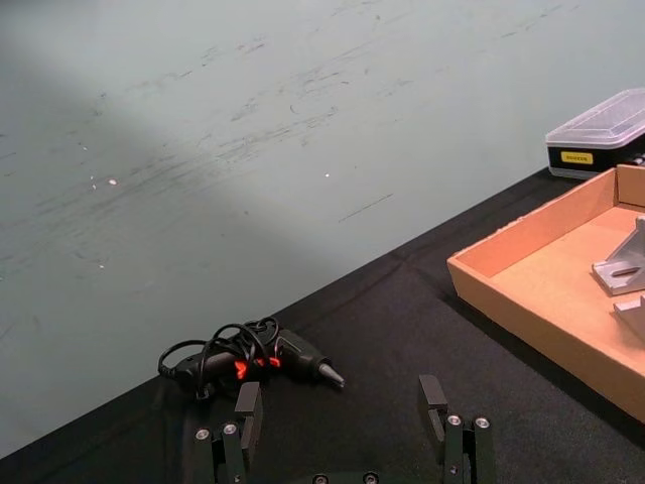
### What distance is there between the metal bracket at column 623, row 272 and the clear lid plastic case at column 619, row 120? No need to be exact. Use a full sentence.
Taking depth into account, the metal bracket at column 623, row 272 and the clear lid plastic case at column 619, row 120 are 9 inches apart.

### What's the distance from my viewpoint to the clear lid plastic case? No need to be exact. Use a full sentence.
Relative to the camera, the clear lid plastic case sits at a depth of 17 inches.

